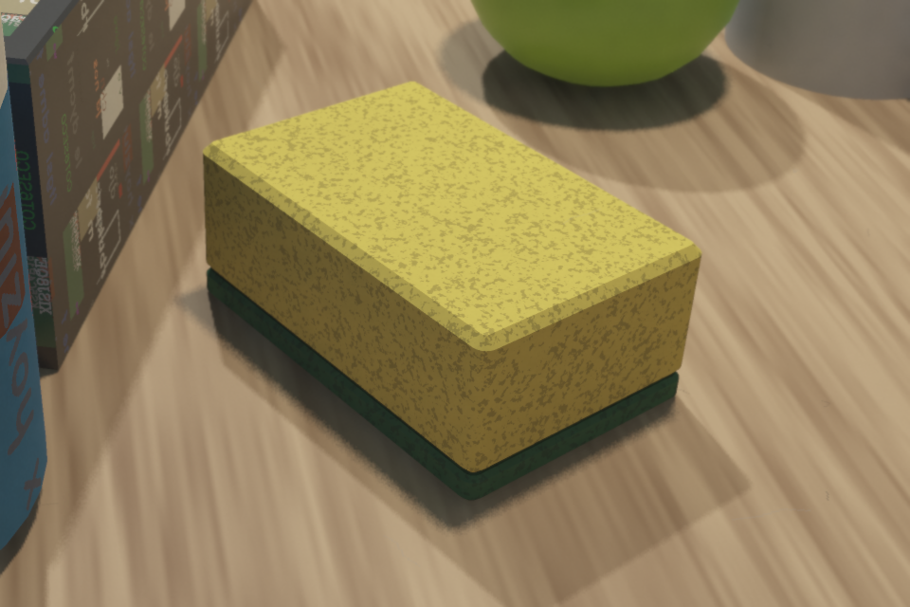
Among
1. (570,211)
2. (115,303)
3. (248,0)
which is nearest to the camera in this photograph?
(570,211)

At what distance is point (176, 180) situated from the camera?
37.9cm

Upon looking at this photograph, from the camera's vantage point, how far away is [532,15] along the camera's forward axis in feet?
1.330

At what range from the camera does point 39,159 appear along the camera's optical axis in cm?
28.3

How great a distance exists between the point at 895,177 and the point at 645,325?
14.2cm

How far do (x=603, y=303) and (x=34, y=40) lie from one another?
116 mm

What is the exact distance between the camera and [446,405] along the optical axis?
27.8cm

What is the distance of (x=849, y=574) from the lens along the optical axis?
0.275m

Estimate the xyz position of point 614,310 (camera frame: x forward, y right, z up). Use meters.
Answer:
(0.285, 0.030, -0.001)

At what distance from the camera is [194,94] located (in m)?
0.408

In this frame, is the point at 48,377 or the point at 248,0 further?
the point at 248,0

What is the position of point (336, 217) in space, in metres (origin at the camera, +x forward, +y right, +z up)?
(0.296, -0.023, 0.017)

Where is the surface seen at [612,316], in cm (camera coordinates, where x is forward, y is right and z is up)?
(28.5, 3.0, -0.2)

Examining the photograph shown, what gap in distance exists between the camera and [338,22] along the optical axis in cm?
46.7

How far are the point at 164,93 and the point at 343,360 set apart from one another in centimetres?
10.9

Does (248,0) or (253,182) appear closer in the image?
(253,182)

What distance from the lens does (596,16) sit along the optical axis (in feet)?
1.308

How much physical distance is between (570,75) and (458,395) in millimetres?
171

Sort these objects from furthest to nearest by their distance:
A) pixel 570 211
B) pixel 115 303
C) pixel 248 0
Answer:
1. pixel 248 0
2. pixel 115 303
3. pixel 570 211

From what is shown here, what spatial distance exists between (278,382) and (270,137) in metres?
0.053

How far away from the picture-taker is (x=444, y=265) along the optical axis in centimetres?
28.4

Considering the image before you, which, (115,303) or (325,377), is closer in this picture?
(325,377)

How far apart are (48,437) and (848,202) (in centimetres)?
21.3
